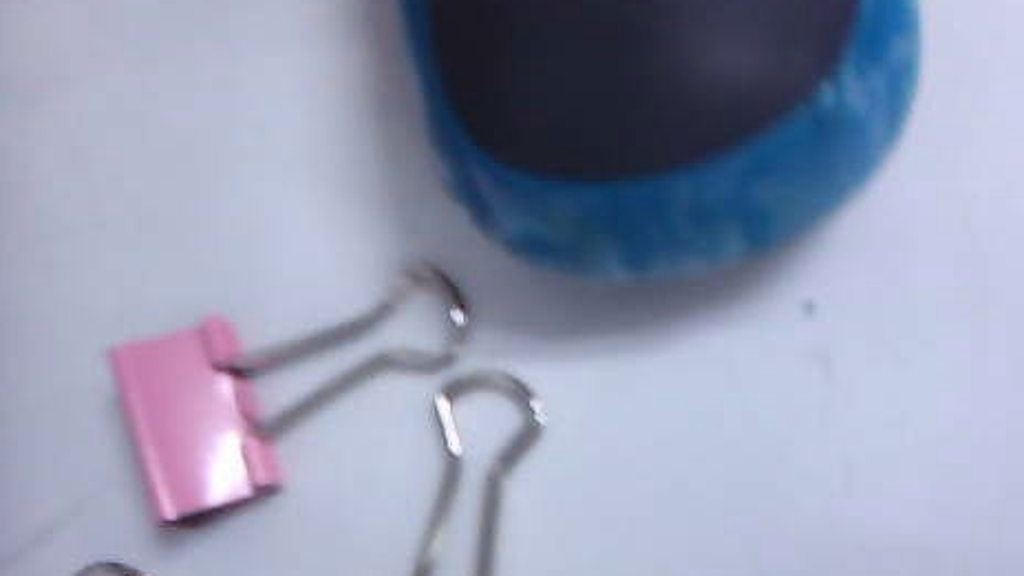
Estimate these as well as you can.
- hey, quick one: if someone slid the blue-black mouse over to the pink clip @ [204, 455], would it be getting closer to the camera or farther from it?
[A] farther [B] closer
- [A] farther
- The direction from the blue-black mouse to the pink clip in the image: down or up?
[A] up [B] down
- [B] down
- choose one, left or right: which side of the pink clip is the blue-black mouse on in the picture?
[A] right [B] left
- [A] right
